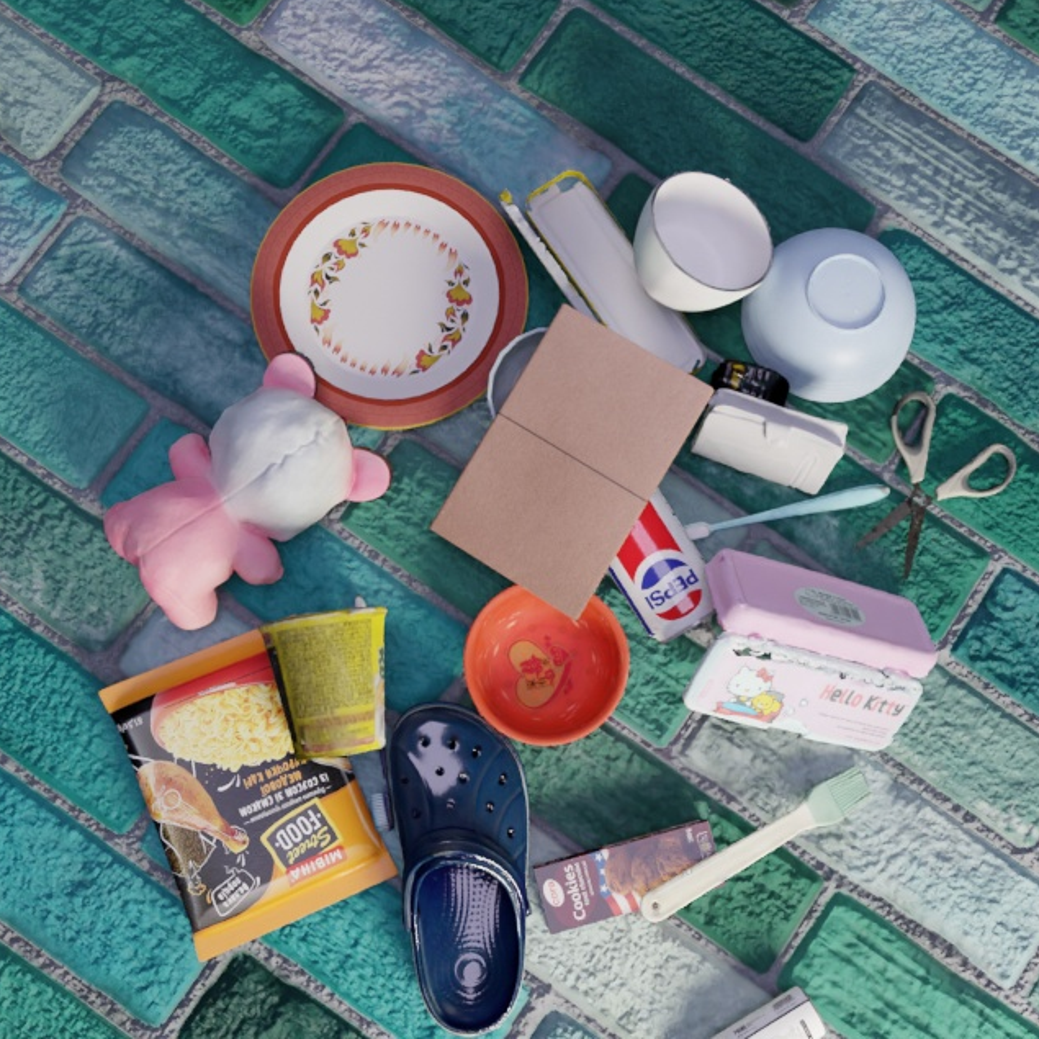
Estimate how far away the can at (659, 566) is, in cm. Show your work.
Edge pixels: (640, 512), (711, 613)
Actual size across the view ≈ 9.9 cm
Apparent size = √((711 - 640)² + (613 - 512)²) = 123 px
Focal length ≈ 1500 px
Depth = focal length × actual size / apparent size = 1500 × 9.9 / 123 = 120.7 cm
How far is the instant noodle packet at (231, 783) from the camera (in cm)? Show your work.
Edge pixels: (108, 714), (385, 609)
Actual size across the view ≈ 23.1 cm
Apparent size = √((385 - 108)² + (714 - 609)²) = 296 px
Depth = focal length × actual size / apparent size = 1500 × 23.1 / 296 = 117.1 cm
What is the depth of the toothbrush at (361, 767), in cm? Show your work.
Edge pixels: (362, 598), (373, 818)
Actual size across the view ≈ 17.5 cm
Apparent size = √((373 - 362)² + (818 - 598)²) = 220 px
Depth = focal length × actual size / apparent size = 1500 × 17.5 / 220 = 119.3 cm
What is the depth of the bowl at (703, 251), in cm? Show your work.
Edge pixels: (632, 245), (773, 245)
Actual size across the view ≈ 11.7 cm
Apparent size = 773 - 632 = 141 px
Depth = focal length × actual size / apparent size = 1500 × 11.7 / 141 = 124.5 cm
